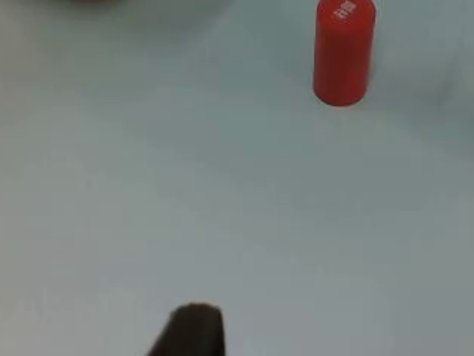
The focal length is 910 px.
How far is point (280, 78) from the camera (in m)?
0.49
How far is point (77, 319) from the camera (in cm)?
41.0
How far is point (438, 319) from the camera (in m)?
0.40
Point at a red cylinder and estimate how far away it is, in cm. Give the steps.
Location: (344, 12)
Edges: (315, 45), (371, 50)
Size in the image = √((371 − 315)² + (50 − 45)²) = 56 px
Physical size ≈ 2.8 cm
Distance from the camera = focal length × physical size / size in the image = 910 × 2.8 / 56 = 45.5 cm
